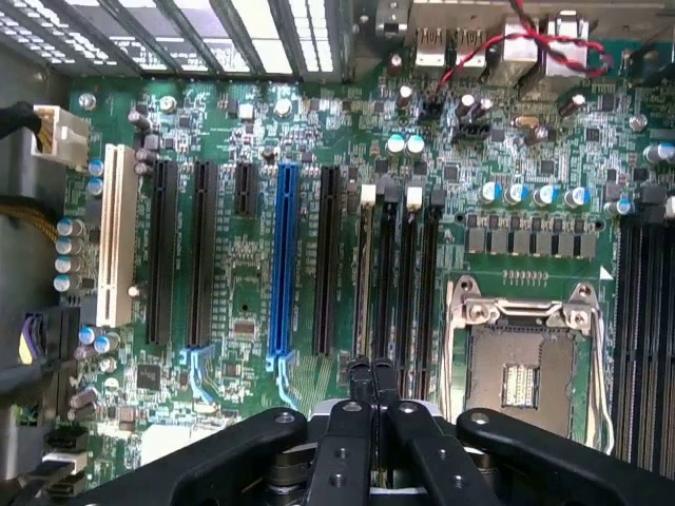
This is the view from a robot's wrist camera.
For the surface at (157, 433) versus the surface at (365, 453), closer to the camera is the surface at (365, 453).
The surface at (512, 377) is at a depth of 0.196 metres.
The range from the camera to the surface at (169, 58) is 0.189 metres.
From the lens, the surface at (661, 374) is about 0.192 metres away.
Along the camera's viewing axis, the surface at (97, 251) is 0.207 metres out.
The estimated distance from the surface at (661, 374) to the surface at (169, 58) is 0.272 metres.
